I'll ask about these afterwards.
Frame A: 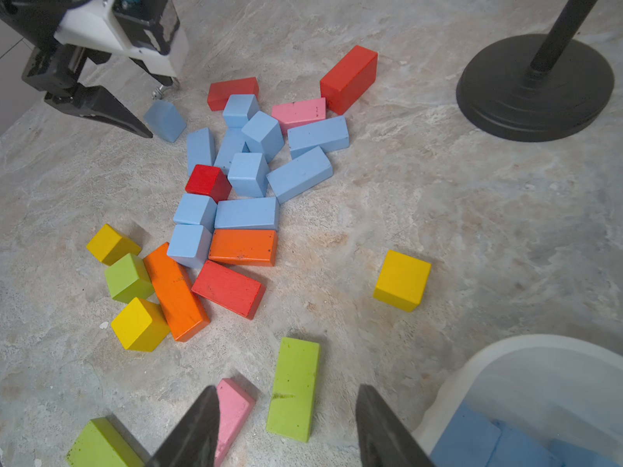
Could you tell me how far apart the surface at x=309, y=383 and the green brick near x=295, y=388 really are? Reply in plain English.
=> The segment joining the surface at x=309, y=383 and the green brick near x=295, y=388 has a length of 11 millimeters.
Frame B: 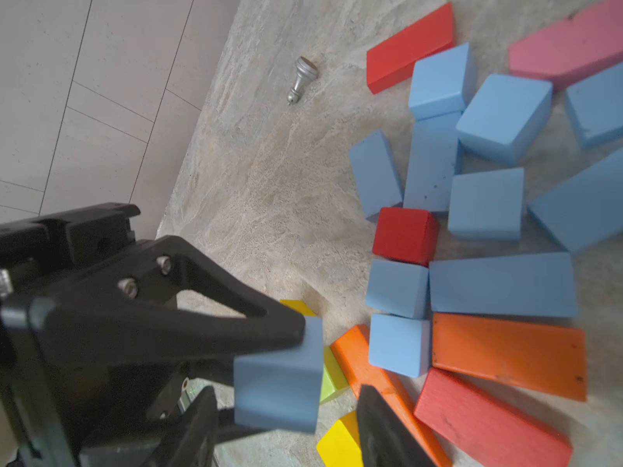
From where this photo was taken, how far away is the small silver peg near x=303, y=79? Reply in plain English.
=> The distance from the camera to the small silver peg near x=303, y=79 is 292 millimeters.
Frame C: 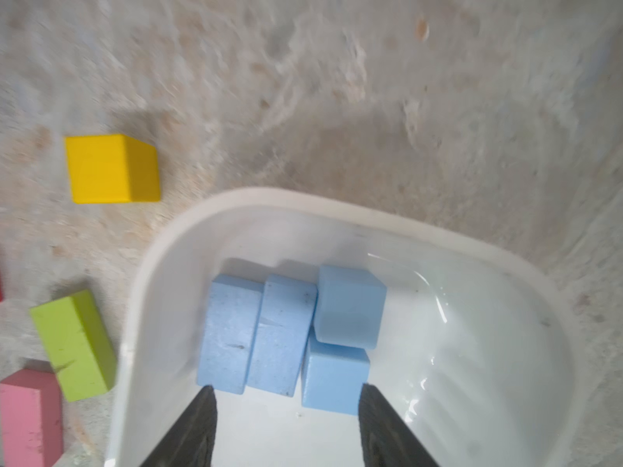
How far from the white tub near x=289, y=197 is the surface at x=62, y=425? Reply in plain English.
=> The straight-line distance between the surface at x=62, y=425 and the white tub near x=289, y=197 is 233 millimeters.
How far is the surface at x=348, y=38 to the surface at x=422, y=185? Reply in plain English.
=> The real-world distance between the surface at x=348, y=38 and the surface at x=422, y=185 is approximately 83 millimeters.
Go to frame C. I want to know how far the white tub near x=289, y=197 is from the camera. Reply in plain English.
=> Along the camera's viewing axis, the white tub near x=289, y=197 is 88 millimeters out.
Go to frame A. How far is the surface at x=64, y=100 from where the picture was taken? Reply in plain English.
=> The z-distance from the camera to the surface at x=64, y=100 is 232 millimeters.
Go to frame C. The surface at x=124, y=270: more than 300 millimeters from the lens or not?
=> No
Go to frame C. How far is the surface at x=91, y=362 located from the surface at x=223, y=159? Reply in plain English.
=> A string stretched from the surface at x=91, y=362 to the surface at x=223, y=159 would measure 141 millimeters.
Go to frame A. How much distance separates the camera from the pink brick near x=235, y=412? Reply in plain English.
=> From where the picture was taken, the pink brick near x=235, y=412 is about 182 millimeters away.
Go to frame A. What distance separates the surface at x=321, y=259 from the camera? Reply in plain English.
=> Looking through the camera, the surface at x=321, y=259 is about 238 millimeters away.
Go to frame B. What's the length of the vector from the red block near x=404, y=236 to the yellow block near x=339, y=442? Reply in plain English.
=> The 3D distance between the red block near x=404, y=236 and the yellow block near x=339, y=442 comes to 132 millimeters.
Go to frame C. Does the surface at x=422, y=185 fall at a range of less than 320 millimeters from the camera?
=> Yes
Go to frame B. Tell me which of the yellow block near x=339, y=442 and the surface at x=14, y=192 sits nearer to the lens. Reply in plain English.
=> In the comparison between the yellow block near x=339, y=442 and the surface at x=14, y=192, the closer to the camera is the yellow block near x=339, y=442.
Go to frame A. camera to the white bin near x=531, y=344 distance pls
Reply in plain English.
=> The range from the camera to the white bin near x=531, y=344 is 135 millimeters.
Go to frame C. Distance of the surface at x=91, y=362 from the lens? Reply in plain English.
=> The estimated depth of the surface at x=91, y=362 from the camera is 146 millimeters.
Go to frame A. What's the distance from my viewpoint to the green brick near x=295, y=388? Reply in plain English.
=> Along the camera's viewing axis, the green brick near x=295, y=388 is 183 millimeters out.
